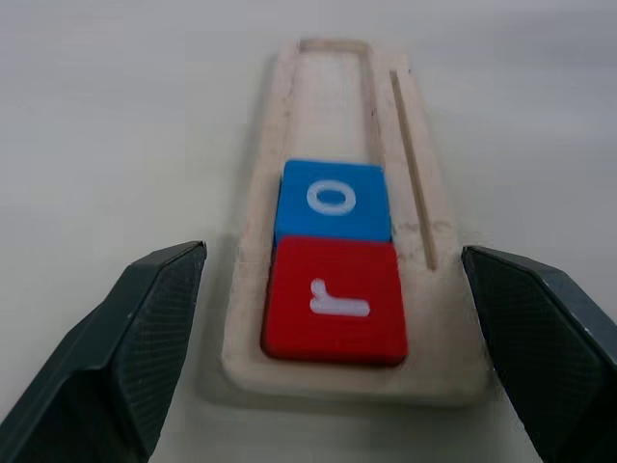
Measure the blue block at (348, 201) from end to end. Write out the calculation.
Real size ≈ 3.0 cm
Edges: (279, 201), (387, 201)
Apparent size = 387 - 279 = 108 px
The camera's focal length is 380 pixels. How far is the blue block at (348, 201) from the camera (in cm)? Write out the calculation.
Distance from the camera = focal length × real size / apparent size = 380 × 3.0 / 108 = 10.6 cm
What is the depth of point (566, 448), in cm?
6.3
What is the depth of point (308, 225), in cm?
10.0
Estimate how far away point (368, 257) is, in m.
0.095
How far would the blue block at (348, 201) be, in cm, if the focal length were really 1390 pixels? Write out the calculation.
Distance from the camera = focal length × real size / apparent size = 1390 × 3.0 / 108 = 38.6 cm
